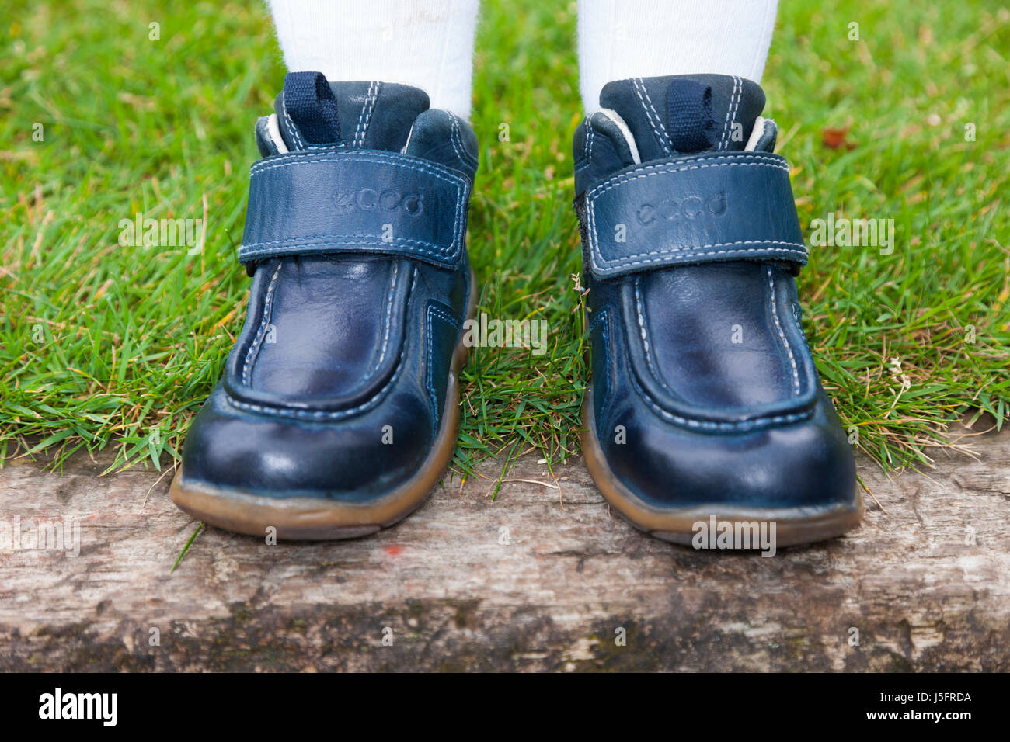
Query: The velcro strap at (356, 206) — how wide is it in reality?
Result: About 3.0 cm.
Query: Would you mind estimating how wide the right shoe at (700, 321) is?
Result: About 6.0 cm.
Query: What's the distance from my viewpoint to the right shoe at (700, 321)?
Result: About 30.6 cm.
